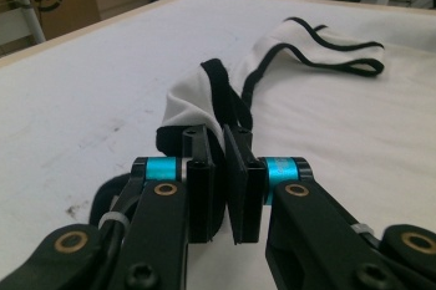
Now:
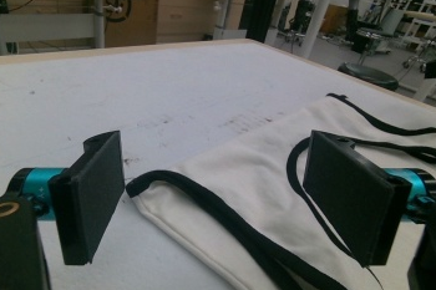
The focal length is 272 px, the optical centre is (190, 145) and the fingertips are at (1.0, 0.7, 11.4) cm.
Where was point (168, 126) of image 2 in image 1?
[121, 134]
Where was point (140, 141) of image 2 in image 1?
[86, 170]
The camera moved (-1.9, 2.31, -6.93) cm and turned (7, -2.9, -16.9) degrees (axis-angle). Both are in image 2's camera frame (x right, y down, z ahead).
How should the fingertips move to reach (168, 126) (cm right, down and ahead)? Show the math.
Match in image 1: (121, 134)
Lens distortion: small
With the camera's turn undone = (121, 134) rotated by (-7, 2.9, 16.9) degrees = (137, 149)
Disparity in x = 137 - 168 = -31 px
Pixels from centre = 137 - 190 = -53 px
Depth = (focal length × move right - pixels from centre × move ahead) / disparity = (272 × (-1.9) - (-53) × (-6.93)) / (-31) = (-516.8 - 367.29) / (-31) = -884.09 / (-31) = 28.5 cm
Right of the camera = (x - centre x) × depth / focal length = (168 - 190) × 28.5 / 272 = -2.3 cm
Down from the camera = (y - centre y) × depth / focal length = (126 - 145) × 28.5 / 272 = -2.0 cm
Offset = (right, down, depth) - fingertips = (-2.3, -2.0, 28.5) - (1.0, 0.7, 11.4) = (-3.3, -2.7, 17.1) cm
Between the fingers? no
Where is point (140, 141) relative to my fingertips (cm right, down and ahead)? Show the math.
Match in image 1: (86, 170)
Lens distortion: small
With the camera's turn undone = (86, 170) rotated by (-7, 2.9, 16.9) degrees = (93, 173)
Disparity in x = 93 - 140 = -47 px
Pixels from centre = 93 - 190 = -97 px
Depth = (focal length × move right - pixels from centre × move ahead) / disparity = (272 × (-1.9) - (-97) × (-6.93)) / (-47) = (-516.8 - 672.21) / (-47) = -1189.01 / (-47) = 25.3 cm
Right of the camera = (x - centre x) × depth / focal length = (140 - 190) × 25.3 / 272 = -4.7 cm
Down from the camera = (y - centre y) × depth / focal length = (141 - 145) × 25.3 / 272 = -0.4 cm
Offset = (right, down, depth) - fingertips = (-4.7, -0.4, 25.3) - (1.0, 0.7, 11.4) = (-5.7, -1.1, 13.9) cm
Between the fingers? no
